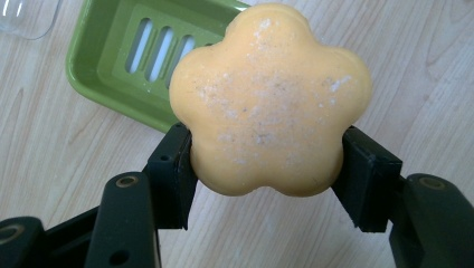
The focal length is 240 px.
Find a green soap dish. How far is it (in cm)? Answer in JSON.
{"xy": [135, 35], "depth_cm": 17.7}
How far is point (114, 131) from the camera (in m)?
0.20
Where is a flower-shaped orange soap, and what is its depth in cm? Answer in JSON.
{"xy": [271, 91], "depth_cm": 6.4}
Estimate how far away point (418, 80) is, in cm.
16.8
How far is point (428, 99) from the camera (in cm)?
16.9
